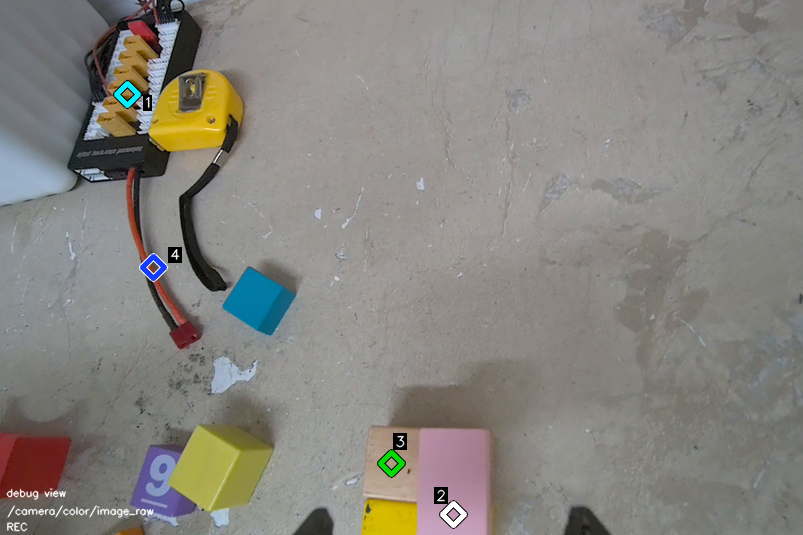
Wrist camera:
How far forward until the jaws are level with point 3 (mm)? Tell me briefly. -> Around 73mm forward.
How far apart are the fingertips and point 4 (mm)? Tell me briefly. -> approx 285mm
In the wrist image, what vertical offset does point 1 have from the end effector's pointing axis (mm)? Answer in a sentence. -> Go 86mm up.
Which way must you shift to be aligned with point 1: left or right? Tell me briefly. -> Left, as far as I can tell.
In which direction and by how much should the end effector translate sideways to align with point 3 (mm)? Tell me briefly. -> 24mm left, more or less.
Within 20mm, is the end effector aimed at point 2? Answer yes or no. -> no
